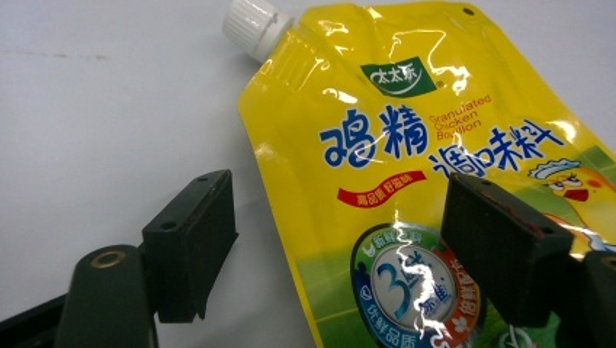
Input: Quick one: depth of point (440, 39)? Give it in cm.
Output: approximately 15.2 cm
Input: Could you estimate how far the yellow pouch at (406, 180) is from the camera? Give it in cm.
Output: approximately 11.9 cm
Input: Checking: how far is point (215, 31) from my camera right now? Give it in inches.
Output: approximately 5.6 in
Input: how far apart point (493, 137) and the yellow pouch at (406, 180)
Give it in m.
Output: approximately 0.045 m
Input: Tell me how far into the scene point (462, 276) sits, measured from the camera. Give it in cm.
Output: approximately 9.7 cm
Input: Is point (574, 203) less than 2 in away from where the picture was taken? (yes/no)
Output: no
